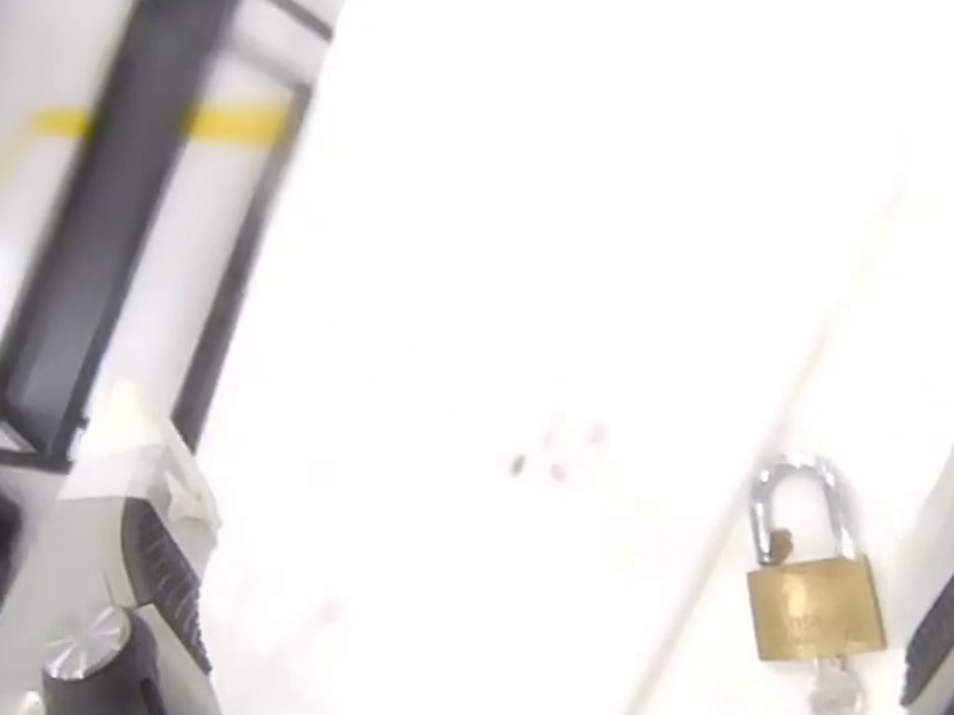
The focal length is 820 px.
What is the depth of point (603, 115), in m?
0.418
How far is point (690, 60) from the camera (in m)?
0.396
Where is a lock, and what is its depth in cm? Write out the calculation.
Position in the image: (805, 605)
Opposite edges: (788, 456), (824, 659)
Size in the image = √((824 − 788)² + (659 − 456)²) = 206 px
Physical size ≈ 7.5 cm
Depth = focal length × physical size / size in the image = 820 × 7.5 / 206 = 29.9 cm
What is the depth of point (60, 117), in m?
2.280
